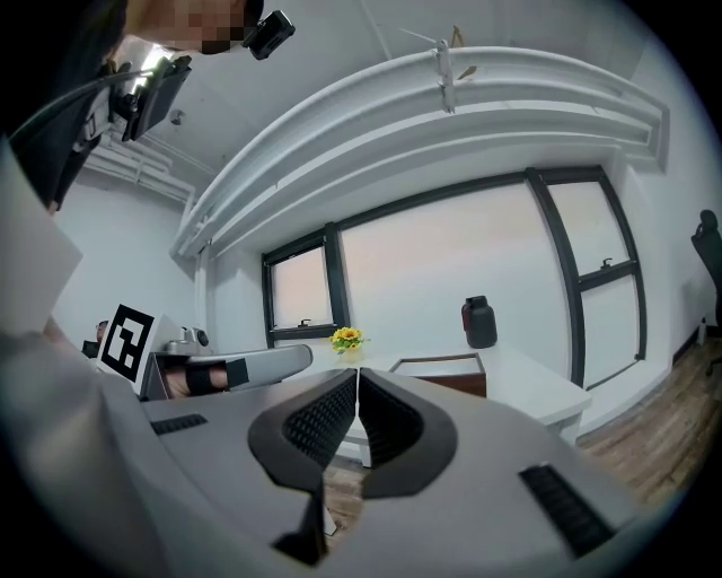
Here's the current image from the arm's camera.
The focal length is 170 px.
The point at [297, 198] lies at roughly 1.31 metres from the camera.
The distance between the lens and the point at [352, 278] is 1.40 metres.
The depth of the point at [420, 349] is 1.14 metres.
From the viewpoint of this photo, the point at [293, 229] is 1.45 metres away.
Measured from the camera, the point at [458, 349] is 0.68 metres away.
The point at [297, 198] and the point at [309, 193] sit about 0.13 metres from each other.
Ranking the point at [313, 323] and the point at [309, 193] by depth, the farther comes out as the point at [313, 323].
